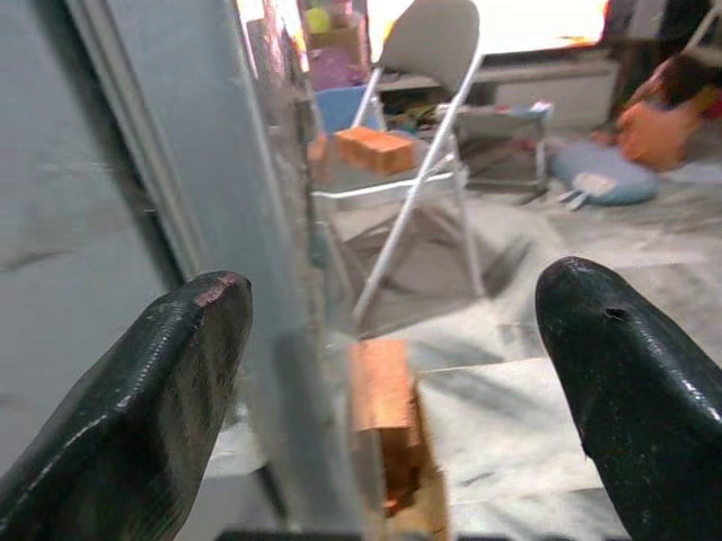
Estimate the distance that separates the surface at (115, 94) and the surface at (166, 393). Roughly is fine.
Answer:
~94 mm.
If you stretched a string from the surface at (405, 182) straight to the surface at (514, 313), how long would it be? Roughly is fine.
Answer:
~473 mm.
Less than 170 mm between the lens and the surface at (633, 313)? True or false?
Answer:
True.
